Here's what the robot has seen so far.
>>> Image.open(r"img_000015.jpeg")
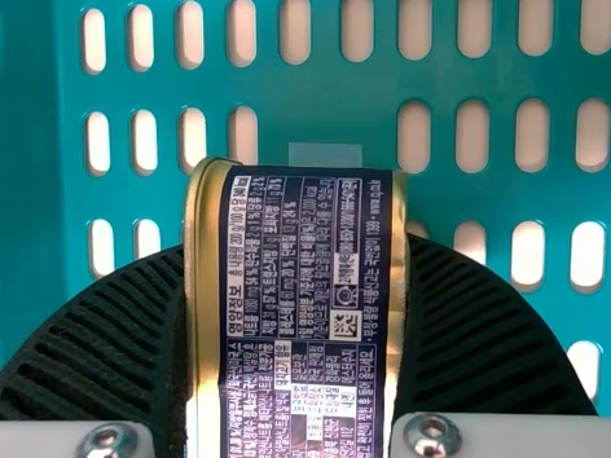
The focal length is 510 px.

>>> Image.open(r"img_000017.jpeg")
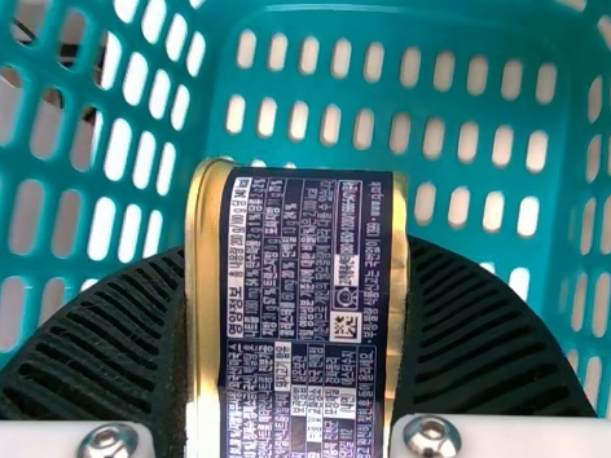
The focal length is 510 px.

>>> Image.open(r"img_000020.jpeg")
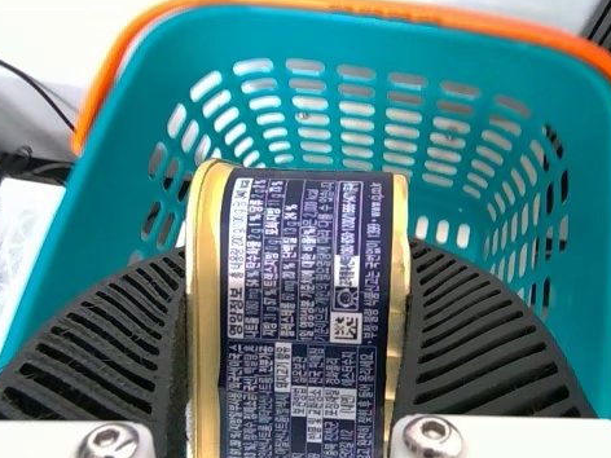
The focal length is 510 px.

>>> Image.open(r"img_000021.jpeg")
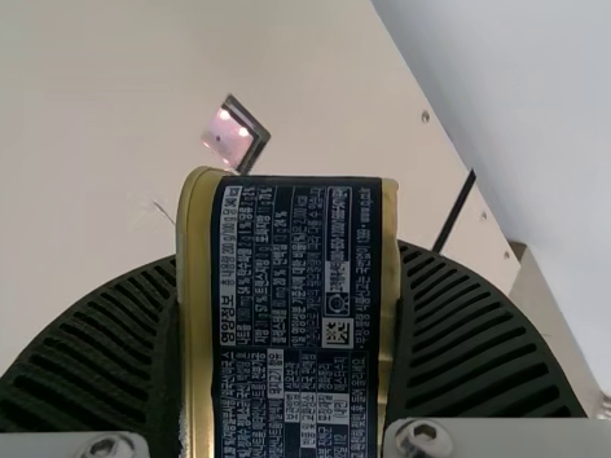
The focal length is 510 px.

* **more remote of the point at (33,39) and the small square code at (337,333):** The point at (33,39).
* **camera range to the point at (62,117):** 36.9 cm.
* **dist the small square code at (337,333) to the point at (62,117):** 33.4 cm.
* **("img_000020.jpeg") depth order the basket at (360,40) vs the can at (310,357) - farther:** The basket.
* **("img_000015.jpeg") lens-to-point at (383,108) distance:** 16.2 cm.
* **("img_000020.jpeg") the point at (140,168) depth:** 29.1 cm.
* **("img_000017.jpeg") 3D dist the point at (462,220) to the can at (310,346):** 17.8 cm.
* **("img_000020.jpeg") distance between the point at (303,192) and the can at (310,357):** 3.6 cm.
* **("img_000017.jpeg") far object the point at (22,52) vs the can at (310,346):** The point at (22,52).
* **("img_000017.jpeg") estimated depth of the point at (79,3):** 18.8 cm.
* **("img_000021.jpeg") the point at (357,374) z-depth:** 10.6 cm.
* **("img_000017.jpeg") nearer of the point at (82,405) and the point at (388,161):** The point at (82,405).
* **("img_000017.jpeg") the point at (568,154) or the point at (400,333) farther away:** The point at (568,154).
